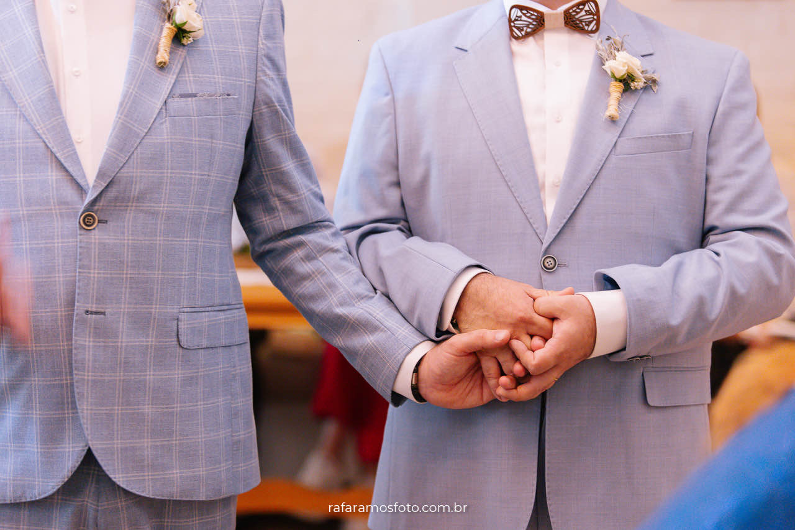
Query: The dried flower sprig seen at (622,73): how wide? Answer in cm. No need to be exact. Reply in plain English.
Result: Side to side, the width of the dried flower sprig seen at (622,73) is about 6 centimetres.
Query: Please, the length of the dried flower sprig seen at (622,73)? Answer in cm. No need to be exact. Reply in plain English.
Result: At full length, the dried flower sprig seen at (622,73) measures close to 10 centimetres.
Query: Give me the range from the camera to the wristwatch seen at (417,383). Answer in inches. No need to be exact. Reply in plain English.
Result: The depth of the wristwatch seen at (417,383) is 55 inches.
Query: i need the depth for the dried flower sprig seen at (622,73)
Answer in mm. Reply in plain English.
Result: The camera is separated from the dried flower sprig seen at (622,73) by 1408 millimetres.
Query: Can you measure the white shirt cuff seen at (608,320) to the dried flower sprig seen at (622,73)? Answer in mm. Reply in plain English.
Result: Measured point to point, the white shirt cuff seen at (608,320) and the dried flower sprig seen at (622,73) are 301 millimetres apart.
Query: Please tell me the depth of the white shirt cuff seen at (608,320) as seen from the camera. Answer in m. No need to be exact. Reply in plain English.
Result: Measured from the camera, the white shirt cuff seen at (608,320) is 1.34 metres away.
